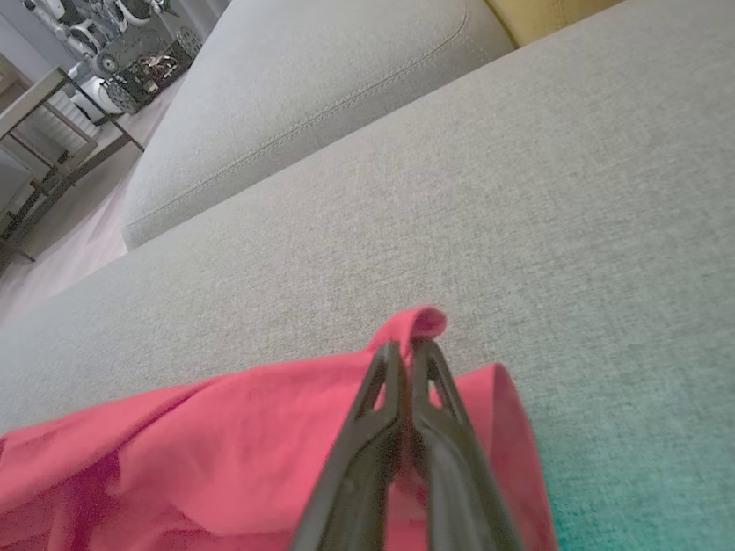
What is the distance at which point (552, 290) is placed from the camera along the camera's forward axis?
0.148 meters

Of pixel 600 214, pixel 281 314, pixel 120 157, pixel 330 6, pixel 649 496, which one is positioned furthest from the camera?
pixel 120 157

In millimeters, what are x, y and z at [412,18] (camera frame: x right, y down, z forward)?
(51, -286, 507)

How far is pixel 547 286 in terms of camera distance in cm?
15.0

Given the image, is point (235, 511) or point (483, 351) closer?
point (235, 511)

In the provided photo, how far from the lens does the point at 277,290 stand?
0.230 metres

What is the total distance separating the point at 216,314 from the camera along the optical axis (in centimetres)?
24.6

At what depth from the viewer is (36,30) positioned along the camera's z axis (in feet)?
10.808

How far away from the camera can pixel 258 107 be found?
0.548 meters

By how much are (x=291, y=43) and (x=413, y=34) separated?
18.9 centimetres

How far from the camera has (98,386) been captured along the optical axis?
0.267 metres

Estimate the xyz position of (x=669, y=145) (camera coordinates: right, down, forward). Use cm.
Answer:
(11.8, -5.1, 16.5)

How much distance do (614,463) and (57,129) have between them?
3.531m

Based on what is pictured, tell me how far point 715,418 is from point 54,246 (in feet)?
8.041

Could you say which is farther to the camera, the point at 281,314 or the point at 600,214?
the point at 281,314

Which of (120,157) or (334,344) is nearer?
(334,344)

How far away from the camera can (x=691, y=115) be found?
170mm

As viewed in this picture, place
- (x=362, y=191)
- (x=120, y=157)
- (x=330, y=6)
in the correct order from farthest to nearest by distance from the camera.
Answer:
(x=120, y=157) → (x=330, y=6) → (x=362, y=191)

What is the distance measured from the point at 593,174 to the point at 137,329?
27.4cm

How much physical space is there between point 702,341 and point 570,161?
0.098 meters

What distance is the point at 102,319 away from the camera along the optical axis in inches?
13.01

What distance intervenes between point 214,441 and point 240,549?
0.156ft

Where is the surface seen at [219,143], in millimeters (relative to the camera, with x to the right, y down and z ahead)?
(-178, -158, 558)
